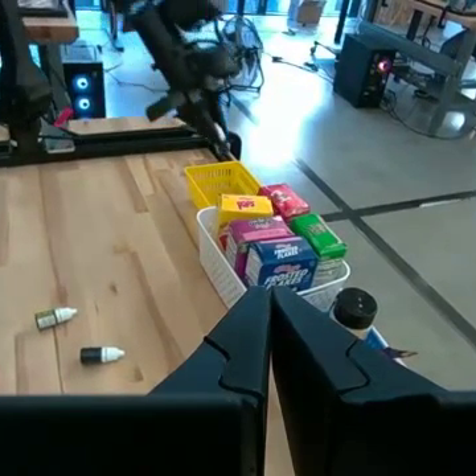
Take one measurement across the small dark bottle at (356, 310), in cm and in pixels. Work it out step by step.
Actual size ≈ 4.5 cm
Opposite edges: (337, 296), (372, 322)
Apparent size = √((372 − 337)² + (322 − 296)²) = 44 px
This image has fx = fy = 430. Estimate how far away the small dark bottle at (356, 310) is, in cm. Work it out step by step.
Distance from the camera = focal length × actual size ÷ apparent size = 430 × 4.5 ÷ 44 = 44.0 cm
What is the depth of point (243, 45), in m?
3.399
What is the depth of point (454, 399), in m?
0.035
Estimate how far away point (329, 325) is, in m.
0.081
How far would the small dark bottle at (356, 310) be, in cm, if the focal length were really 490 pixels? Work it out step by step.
Distance from the camera = focal length × actual size ÷ apparent size = 490 × 4.5 ÷ 44 = 50.1 cm
